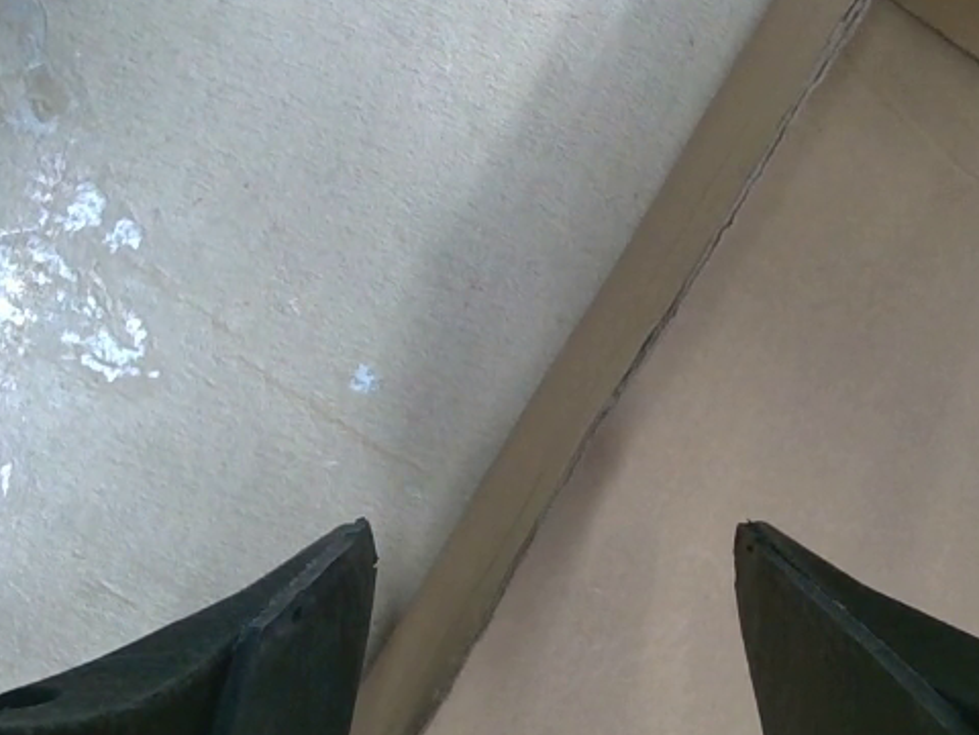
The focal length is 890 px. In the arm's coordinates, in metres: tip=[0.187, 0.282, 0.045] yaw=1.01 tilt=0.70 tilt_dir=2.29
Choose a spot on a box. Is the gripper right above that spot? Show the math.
Box: at (937, 350)
Where the gripper would land: (543, 496)
Offset right in the picture: about 0.097 m
Offset up in the picture: about 0.021 m
Picture right, in the arm's axes = (cos(yaw), sin(yaw)) = (cos(1.01), sin(1.01)) = (0.532, 0.847)
Picture up, in the arm's axes = (-sin(yaw), cos(yaw)) = (-0.847, 0.532)
Move = offset right * picture right + offset up * picture up = 0.097 * (0.532, 0.847) + 0.021 * (-0.847, 0.532) = (0.034, 0.093) m
New position = tip + move = (0.187, 0.282) + (0.034, 0.093) = (0.221, 0.375) m
Length of the move = sqrt(0.034^2 + 0.093^2) = 0.099 m
Lined up (within 0.02 m)? 0.099 >= 0.02, so no
